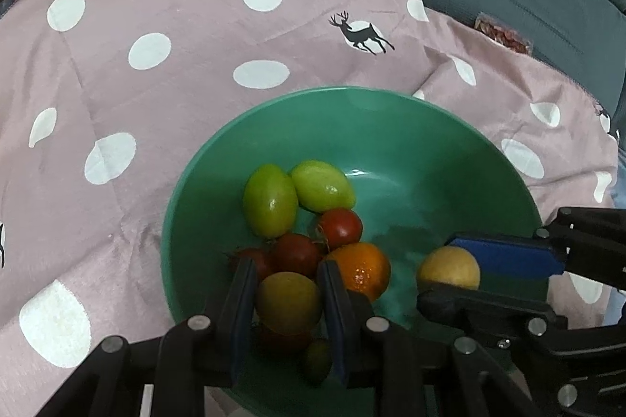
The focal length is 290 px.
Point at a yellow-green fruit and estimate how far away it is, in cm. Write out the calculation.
Pixel: (271, 203)
Edge pixels: (261, 166), (278, 236)
Size in pixels = √((278 - 261)² + (236 - 166)²) = 72 px
Actual size ≈ 4.9 cm
Depth = focal length × actual size / size in pixels = 290 × 4.9 / 72 = 19.7 cm
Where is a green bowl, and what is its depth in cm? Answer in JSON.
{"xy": [427, 177], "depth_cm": 21.4}
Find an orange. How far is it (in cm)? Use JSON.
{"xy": [363, 265], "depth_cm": 15.7}
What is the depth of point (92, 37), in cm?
32.6
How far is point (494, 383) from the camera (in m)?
0.049
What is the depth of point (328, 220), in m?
0.192
